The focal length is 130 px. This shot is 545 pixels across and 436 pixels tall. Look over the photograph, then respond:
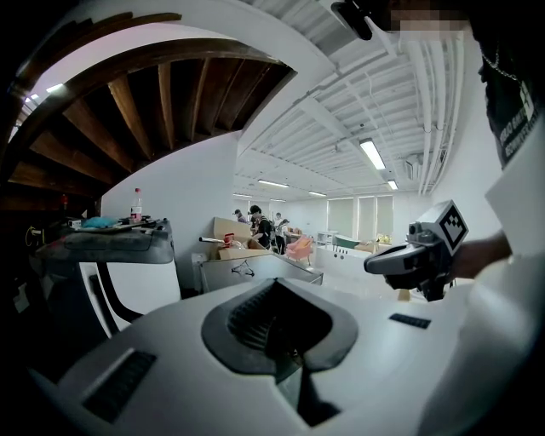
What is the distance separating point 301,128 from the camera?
186.3 centimetres

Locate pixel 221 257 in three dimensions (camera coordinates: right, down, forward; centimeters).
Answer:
(-44.9, 34.8, 104.3)

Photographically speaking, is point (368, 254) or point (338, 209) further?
point (338, 209)

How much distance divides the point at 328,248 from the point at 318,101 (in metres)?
3.560

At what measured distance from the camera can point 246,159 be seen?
3181 mm

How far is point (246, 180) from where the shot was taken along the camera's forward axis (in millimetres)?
4783

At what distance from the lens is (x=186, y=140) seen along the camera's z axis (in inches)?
51.26

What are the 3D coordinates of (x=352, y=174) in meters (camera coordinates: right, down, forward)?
(2.503, -1.375, 3.558)

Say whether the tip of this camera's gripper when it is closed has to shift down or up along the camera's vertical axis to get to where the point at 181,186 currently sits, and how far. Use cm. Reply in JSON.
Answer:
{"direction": "up", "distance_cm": 45.9}

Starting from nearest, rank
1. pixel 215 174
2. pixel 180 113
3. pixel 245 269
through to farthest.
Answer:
pixel 245 269
pixel 180 113
pixel 215 174

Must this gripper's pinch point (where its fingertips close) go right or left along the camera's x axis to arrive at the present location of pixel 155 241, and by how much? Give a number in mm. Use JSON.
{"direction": "left", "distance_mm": 519}

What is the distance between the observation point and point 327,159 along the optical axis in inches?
114.86

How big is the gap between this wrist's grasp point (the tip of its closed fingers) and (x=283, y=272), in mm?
714

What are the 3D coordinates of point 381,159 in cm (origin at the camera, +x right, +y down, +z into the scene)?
(194.6, -104.4, 178.3)

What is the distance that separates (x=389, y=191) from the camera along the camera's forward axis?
14.424 feet

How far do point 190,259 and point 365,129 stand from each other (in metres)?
3.286

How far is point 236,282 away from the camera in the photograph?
23.44 inches

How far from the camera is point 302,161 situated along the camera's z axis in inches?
125.80

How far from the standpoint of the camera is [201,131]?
139.1 centimetres

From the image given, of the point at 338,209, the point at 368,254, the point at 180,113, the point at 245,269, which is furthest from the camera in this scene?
the point at 338,209

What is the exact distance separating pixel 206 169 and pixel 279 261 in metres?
1.531

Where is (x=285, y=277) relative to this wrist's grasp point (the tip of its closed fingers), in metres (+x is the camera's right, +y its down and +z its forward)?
(0.061, 0.287, 0.580)

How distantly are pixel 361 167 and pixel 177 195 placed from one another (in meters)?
4.099

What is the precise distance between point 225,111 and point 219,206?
1.270m

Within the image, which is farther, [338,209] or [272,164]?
[338,209]

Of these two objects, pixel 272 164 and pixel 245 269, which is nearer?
pixel 245 269

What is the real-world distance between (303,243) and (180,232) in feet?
11.287
